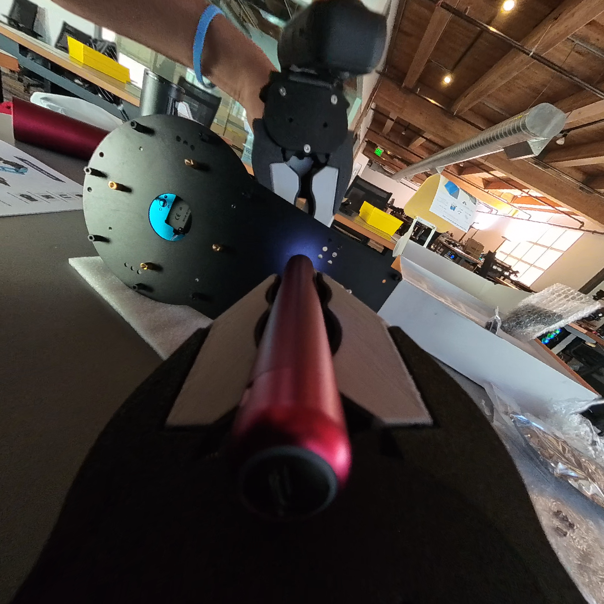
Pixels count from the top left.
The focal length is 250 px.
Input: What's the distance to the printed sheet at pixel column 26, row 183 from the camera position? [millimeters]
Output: Looks like 317 millimeters.
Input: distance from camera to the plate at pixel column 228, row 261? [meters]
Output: 0.231 meters or so.
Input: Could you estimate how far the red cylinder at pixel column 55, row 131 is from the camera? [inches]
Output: Approximately 16.2 inches.
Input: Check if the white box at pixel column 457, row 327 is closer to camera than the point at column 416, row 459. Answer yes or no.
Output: No
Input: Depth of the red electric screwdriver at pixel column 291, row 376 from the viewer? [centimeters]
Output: Around 5.5 centimeters.
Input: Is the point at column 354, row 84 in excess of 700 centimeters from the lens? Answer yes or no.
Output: No
